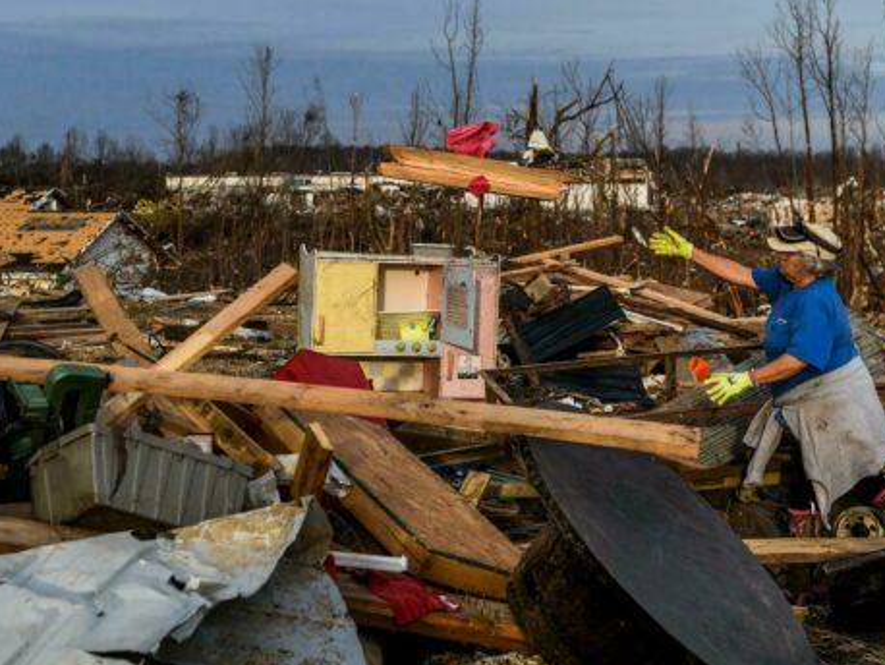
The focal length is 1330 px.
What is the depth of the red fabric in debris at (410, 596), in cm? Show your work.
Opposite edges: (368, 573), (450, 613)
Actual size: about 35.7 cm
Size in pixels = sqrt((450 - 368)^2 + (613 - 573)^2) = 91 px
Distance from the camera = focal length * actual size / size in pixels = 1330 * 35.7 / 91 = 521.8 cm
